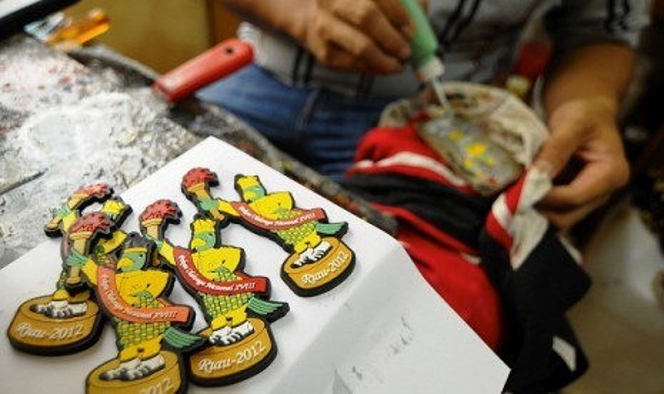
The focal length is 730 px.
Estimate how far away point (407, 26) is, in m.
0.78
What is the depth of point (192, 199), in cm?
58.7
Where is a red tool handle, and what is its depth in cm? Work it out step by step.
Location: (204, 69)
Endpoints: (159, 92), (250, 46)
Apparent span = √((250 − 159)² + (92 − 46)²) = 102 px
Real span ≈ 10.0 cm
Distance from the camera = focal length × real span ÷ apparent span = 730 × 10.0 ÷ 102 = 71.6 cm
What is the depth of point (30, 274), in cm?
54.2
